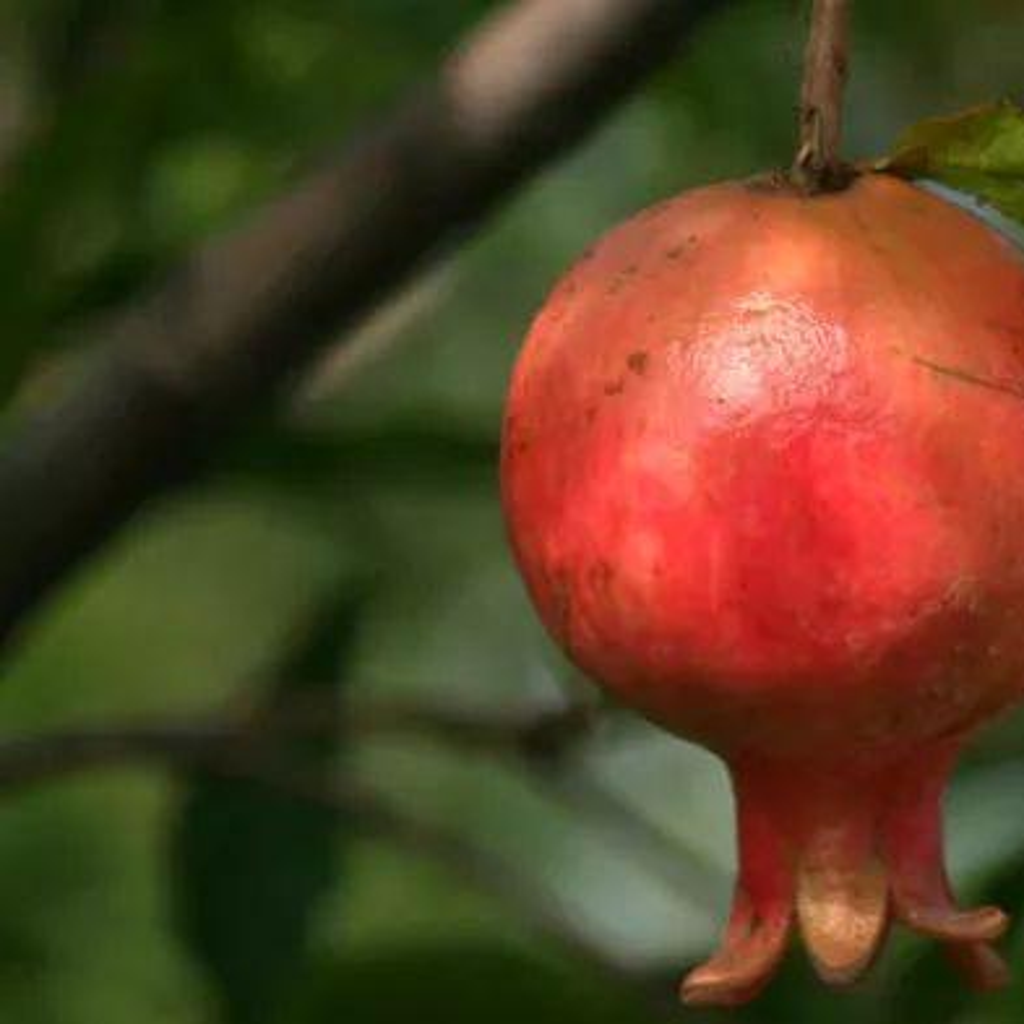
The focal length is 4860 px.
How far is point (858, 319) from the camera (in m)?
0.591
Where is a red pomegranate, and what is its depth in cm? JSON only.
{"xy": [816, 527], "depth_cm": 58.7}
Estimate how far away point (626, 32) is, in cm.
72.8
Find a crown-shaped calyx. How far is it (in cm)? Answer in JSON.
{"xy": [842, 868], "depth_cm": 62.7}
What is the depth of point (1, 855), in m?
1.193
